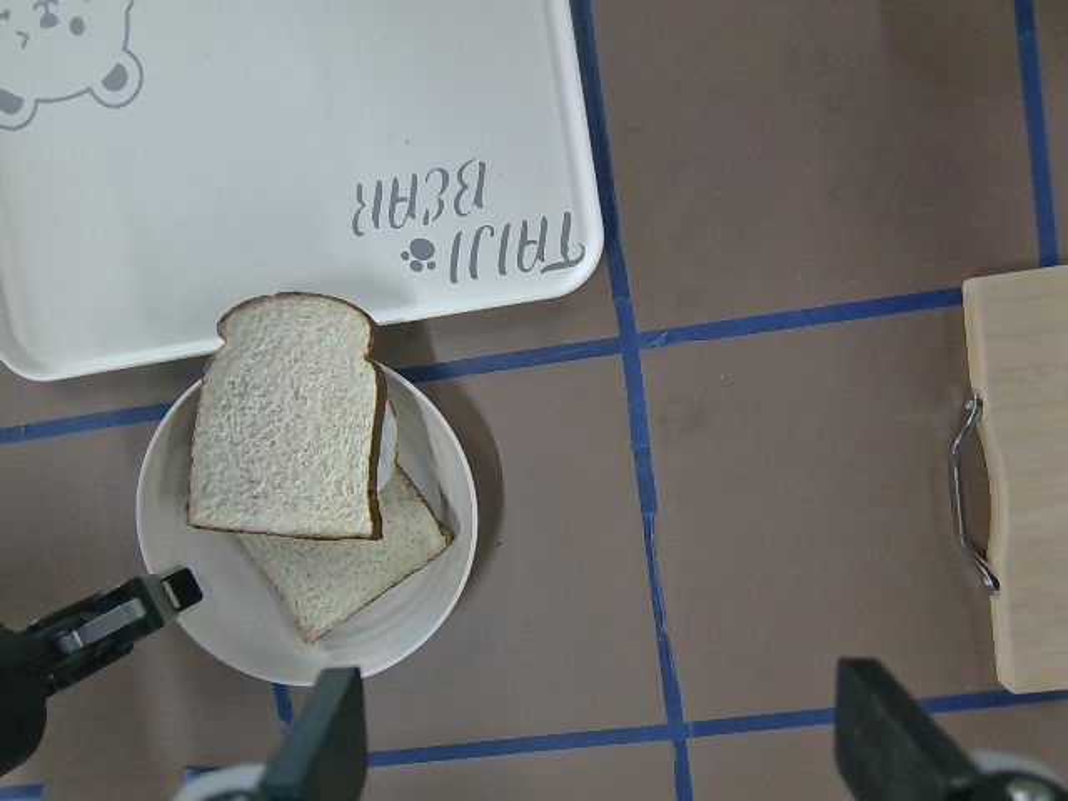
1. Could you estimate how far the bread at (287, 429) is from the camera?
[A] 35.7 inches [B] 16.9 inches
[B] 16.9 inches
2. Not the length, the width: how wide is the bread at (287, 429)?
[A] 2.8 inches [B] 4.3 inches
[B] 4.3 inches
